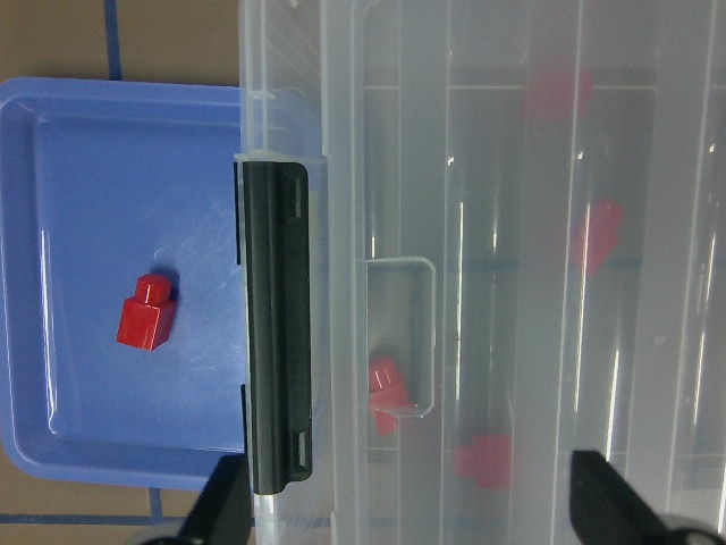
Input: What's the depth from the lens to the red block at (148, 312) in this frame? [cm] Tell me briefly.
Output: About 42.0 cm from the camera.
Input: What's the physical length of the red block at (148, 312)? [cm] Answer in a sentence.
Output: I'd guess 6.0 cm.
